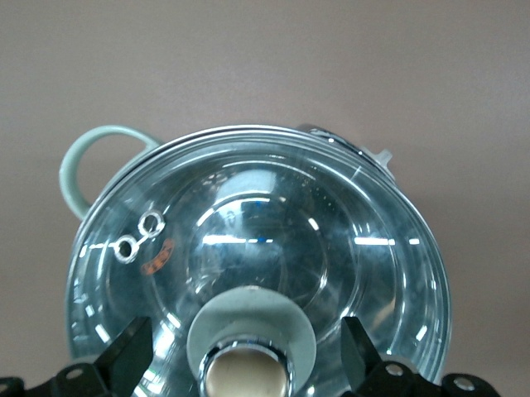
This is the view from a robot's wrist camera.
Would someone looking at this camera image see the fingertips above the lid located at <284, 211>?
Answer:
No.
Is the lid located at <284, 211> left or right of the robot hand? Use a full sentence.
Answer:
The side of the gripper that the lid located at <284, 211> is on is the right.
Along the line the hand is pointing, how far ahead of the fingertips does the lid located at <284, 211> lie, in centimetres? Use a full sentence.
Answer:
Counting only the direction the gripper points, the lid located at <284, 211> is ahead of the jaw tips by 12.1cm.
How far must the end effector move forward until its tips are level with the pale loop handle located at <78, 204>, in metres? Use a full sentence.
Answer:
The axial distance from the jaws to the pale loop handle located at <78, 204> is 0.051m.
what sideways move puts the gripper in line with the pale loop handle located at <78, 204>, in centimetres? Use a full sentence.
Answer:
The horizontal offset in the image from the tool tip to the pale loop handle located at <78, 204> is 11.5cm to the left.
